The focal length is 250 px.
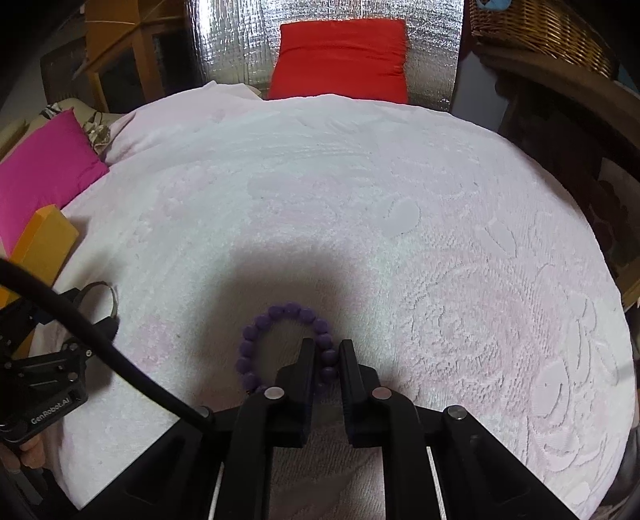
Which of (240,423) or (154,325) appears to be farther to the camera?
(154,325)

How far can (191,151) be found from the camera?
30.5 cm

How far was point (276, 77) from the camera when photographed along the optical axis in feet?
1.758

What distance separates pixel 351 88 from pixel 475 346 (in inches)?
26.87

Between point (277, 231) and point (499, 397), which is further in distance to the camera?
point (277, 231)

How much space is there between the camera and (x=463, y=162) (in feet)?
0.851

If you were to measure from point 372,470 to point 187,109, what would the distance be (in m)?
0.700

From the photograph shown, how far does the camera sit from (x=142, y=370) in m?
0.120

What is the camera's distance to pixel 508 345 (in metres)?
0.127

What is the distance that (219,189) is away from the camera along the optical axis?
0.221 metres

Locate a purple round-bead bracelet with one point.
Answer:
[276,340]

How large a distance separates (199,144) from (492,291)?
0.434 metres

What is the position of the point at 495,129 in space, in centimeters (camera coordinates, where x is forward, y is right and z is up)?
(66.5, 69.4, 61.2)

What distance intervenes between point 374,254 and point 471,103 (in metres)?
0.943

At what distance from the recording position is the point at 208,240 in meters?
0.181

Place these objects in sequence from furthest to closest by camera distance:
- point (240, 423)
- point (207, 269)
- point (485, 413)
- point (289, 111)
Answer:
point (289, 111) → point (207, 269) → point (485, 413) → point (240, 423)

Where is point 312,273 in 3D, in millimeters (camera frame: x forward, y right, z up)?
(160, -8, 5)

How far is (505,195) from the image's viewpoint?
222 millimetres
